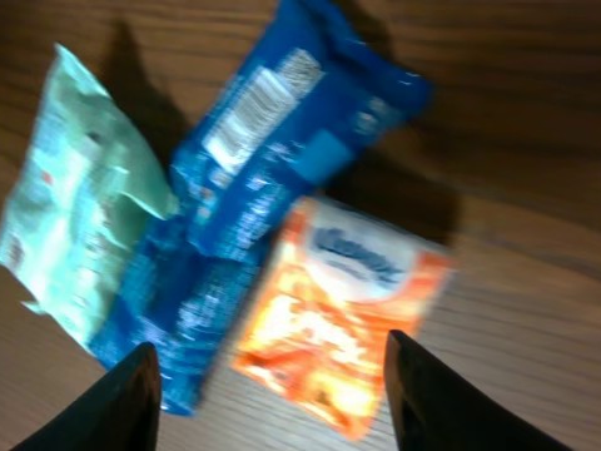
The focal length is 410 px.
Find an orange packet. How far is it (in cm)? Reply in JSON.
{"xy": [356, 277], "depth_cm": 12.8}
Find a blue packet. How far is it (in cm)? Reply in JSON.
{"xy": [317, 95], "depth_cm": 12.9}
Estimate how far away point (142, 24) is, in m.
0.184
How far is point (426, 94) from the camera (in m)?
0.141
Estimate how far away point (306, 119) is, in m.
0.130
